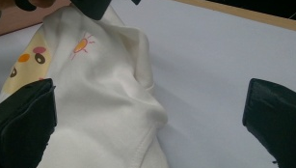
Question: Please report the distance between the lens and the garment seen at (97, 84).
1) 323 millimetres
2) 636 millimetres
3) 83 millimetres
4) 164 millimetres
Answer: 4

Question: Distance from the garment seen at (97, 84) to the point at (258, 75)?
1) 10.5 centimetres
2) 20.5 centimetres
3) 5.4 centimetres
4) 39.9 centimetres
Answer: 2

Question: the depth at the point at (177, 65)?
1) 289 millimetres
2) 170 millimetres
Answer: 1

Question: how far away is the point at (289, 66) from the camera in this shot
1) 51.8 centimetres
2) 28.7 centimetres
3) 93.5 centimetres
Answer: 2

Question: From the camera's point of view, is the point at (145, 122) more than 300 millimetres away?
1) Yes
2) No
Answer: 2

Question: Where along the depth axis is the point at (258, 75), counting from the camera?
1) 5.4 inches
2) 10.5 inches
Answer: 2

